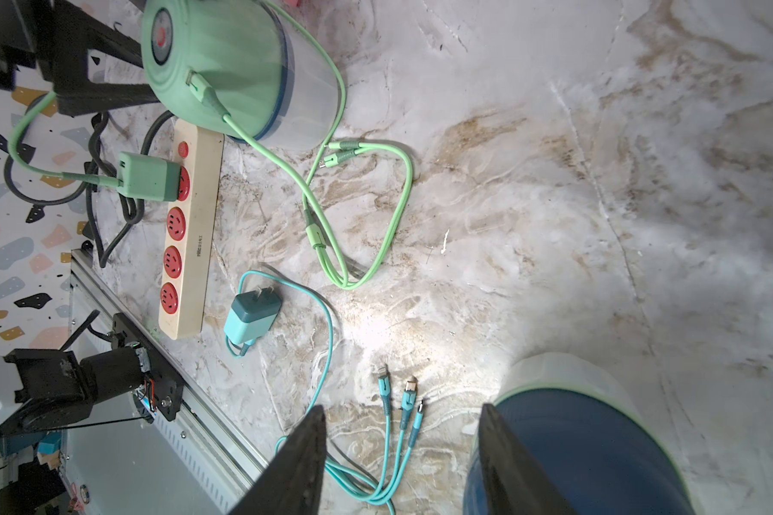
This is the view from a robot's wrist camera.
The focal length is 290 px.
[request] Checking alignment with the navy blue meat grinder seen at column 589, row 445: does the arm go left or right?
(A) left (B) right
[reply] (B)
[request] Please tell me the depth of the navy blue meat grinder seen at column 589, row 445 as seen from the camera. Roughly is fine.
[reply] 4 in.
